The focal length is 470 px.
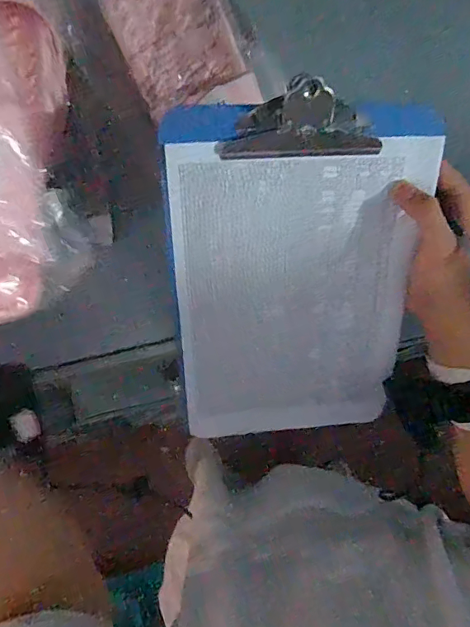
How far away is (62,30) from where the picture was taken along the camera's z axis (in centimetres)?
44.1

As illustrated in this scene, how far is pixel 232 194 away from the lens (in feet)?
1.21

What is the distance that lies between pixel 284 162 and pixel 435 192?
0.12 metres

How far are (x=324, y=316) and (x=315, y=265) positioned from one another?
0.174 feet

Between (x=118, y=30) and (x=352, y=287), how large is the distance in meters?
0.32

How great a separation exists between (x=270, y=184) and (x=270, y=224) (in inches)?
1.32

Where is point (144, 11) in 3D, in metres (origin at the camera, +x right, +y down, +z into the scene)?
(-0.085, -0.284, 0.450)

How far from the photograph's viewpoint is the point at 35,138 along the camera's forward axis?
0.41 meters

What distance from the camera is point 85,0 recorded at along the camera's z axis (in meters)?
0.45

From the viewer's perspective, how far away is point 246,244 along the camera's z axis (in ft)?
1.29

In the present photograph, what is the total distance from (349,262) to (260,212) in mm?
91

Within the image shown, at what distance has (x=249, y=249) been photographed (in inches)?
15.59

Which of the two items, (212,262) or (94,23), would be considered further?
(94,23)

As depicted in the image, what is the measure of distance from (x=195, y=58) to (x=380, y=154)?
0.20 m

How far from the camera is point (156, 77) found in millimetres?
437

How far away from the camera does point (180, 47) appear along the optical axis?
44.2 centimetres

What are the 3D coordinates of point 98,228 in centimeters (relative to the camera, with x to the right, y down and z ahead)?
(-12.8, -8.0, 44.5)

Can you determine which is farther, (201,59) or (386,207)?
(201,59)

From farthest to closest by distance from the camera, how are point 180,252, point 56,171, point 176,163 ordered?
point 56,171
point 180,252
point 176,163

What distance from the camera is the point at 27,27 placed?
0.43 m

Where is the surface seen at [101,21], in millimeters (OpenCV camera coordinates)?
(-125, -272, 447)

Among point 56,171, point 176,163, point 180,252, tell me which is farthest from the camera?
point 56,171

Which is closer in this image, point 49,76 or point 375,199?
point 375,199
